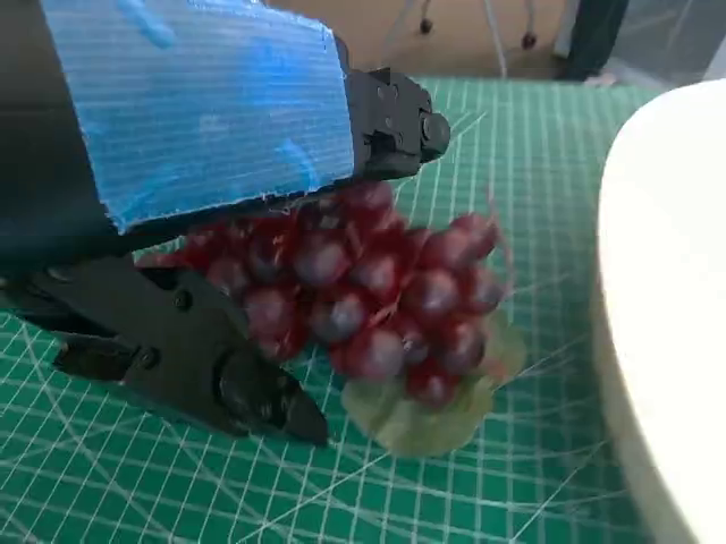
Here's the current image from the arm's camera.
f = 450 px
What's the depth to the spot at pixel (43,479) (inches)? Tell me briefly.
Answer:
Somewhere near 6.4 inches.
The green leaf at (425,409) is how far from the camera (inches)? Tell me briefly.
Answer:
I'd estimate 6.2 inches.
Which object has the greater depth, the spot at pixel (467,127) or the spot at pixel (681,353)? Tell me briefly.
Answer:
Looks like the spot at pixel (467,127).
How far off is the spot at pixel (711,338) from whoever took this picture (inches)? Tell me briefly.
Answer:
The spot at pixel (711,338) sits about 6.8 inches away.
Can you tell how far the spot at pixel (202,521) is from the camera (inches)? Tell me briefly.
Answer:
About 5.9 inches from the camera.
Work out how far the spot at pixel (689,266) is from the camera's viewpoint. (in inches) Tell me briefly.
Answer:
Depth: 7.6 inches.
